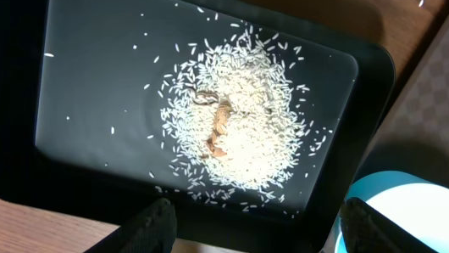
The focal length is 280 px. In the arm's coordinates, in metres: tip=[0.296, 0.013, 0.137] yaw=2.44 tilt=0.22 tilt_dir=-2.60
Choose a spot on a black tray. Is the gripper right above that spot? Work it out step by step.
Black tray: at (29, 179)
Going straight down, the gripper lands at: (242, 115)
Gap right in the image ≈ -0.178 m
Gap up in the image ≈ -0.053 m
Image right, in the arm's axes = (cos(yaw), sin(yaw)) = (cos(2.44), sin(2.44)) = (-0.764, 0.645)
Image up, in the arm's axes = (-sin(yaw), cos(yaw)) = (-0.645, -0.764)
Move = gap right × image right + gap up × image up = -0.178 × (-0.764, 0.645) + (-0.053) × (-0.645, -0.764) = (0.170, -0.074) m
New position = tip + move = (0.296, 0.013) + (0.170, -0.074) = (0.466, -0.061) m
Length of the move = √(0.170² + (-0.074)²) = 0.185 m
Lined up (within 0.02 m)? 0.185 ≥ 0.02, so no
